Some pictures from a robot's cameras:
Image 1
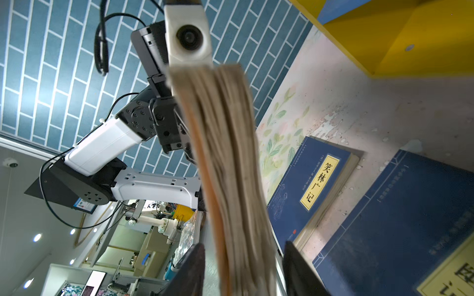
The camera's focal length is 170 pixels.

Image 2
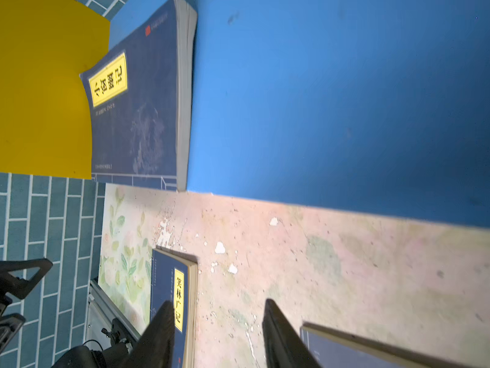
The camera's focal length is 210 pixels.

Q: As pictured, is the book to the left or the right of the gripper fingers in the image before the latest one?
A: right
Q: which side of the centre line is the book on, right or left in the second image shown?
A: left
